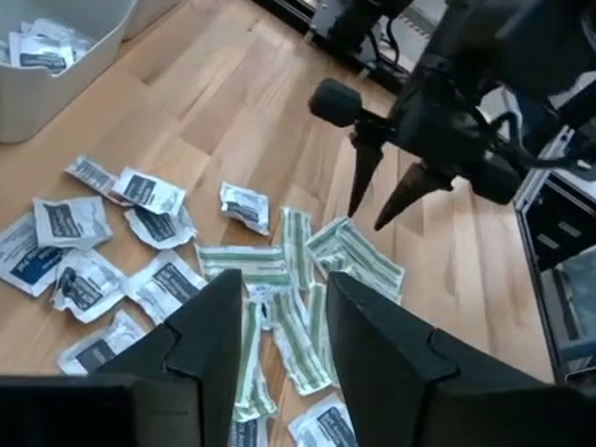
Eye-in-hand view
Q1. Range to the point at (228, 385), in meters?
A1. It's about 0.080 m away.

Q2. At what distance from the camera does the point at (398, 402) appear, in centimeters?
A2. 7.1 cm.

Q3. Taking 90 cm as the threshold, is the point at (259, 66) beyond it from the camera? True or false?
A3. False

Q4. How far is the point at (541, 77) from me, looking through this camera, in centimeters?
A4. Approximately 29.5 cm.

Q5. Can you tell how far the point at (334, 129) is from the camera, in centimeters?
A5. The point at (334, 129) sits about 58.3 cm away.

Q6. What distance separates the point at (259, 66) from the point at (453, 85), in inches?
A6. I'd say 11.8 in.

